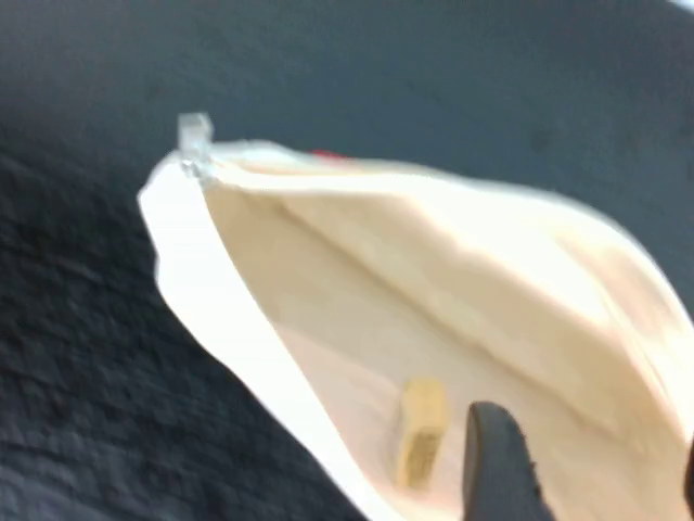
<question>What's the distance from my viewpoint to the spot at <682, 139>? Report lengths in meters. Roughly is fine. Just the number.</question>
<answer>0.29</answer>
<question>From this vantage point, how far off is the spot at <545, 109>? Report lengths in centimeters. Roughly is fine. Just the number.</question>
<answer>27</answer>
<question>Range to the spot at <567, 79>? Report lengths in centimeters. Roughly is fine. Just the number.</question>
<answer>28</answer>
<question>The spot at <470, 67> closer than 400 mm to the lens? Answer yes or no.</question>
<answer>yes</answer>
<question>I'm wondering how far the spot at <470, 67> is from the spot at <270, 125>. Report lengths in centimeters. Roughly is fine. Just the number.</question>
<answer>9</answer>
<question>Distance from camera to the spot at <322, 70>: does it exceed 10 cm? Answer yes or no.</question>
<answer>yes</answer>
